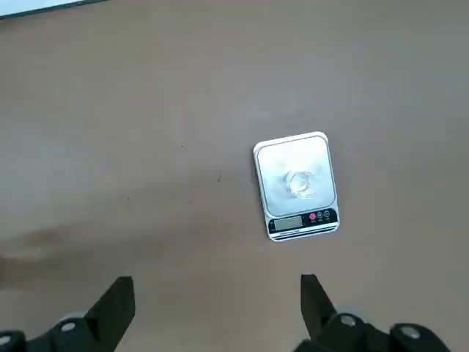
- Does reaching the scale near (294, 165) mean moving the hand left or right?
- right
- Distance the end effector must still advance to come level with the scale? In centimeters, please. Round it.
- 40 cm
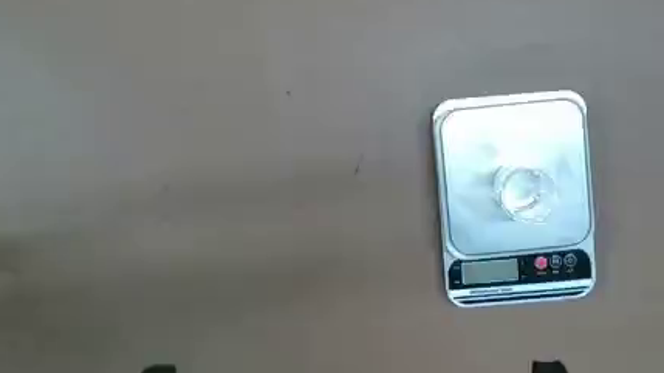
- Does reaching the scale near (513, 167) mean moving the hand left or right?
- right
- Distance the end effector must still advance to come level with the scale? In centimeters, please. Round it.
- 41 cm
